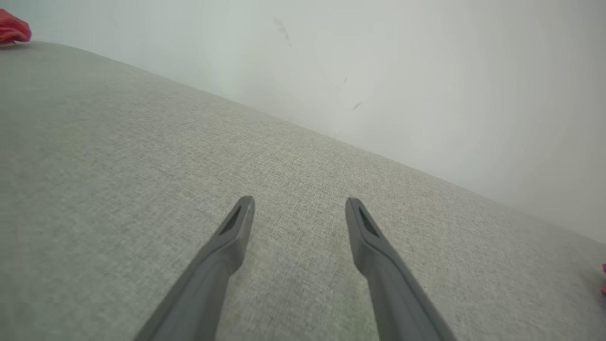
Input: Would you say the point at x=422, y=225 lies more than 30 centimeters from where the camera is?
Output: No
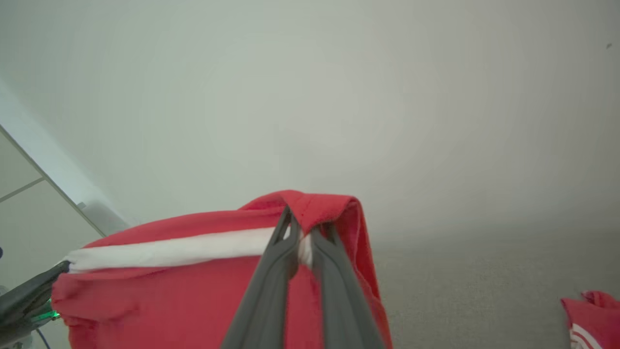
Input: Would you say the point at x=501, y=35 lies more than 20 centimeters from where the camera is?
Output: Yes
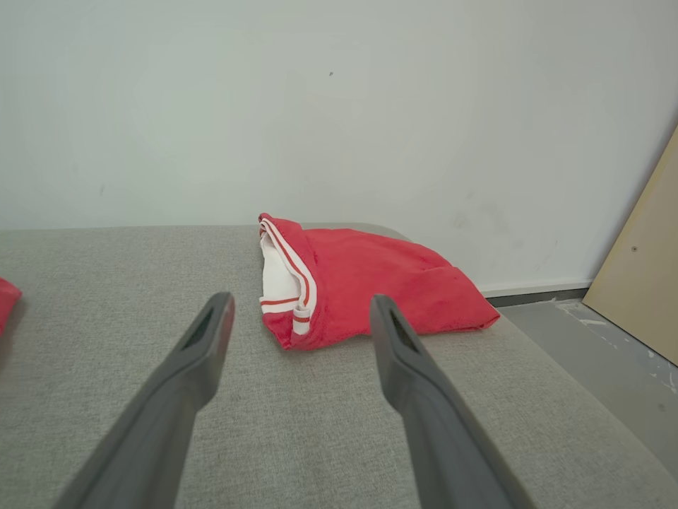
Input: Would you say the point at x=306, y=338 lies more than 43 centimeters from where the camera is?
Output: No
